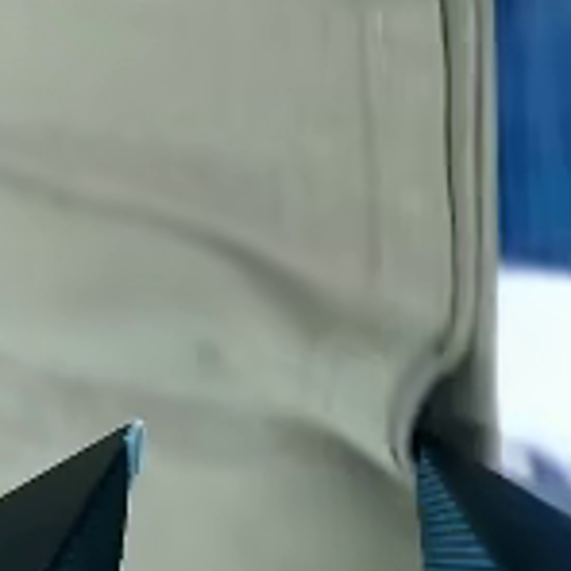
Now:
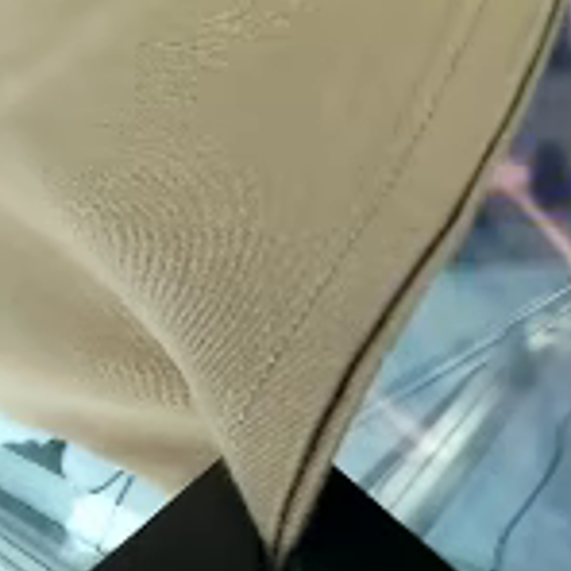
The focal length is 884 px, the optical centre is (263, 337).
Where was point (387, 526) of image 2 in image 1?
on the gripper
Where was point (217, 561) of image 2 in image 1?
on the gripper
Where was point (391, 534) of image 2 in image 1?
on the gripper
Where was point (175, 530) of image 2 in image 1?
on the gripper
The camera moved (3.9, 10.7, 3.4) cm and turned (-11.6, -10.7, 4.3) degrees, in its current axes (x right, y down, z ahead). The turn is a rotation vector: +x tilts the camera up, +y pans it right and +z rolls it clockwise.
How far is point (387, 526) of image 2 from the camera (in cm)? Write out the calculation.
In image 1: it moves with the camera, so can't triangulate
Estimated depth ≈ 14.7 cm
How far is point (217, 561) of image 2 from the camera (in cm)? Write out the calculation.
In image 1: it moves with the camera, so can't triangulate
Estimated depth ≈ 13.3 cm
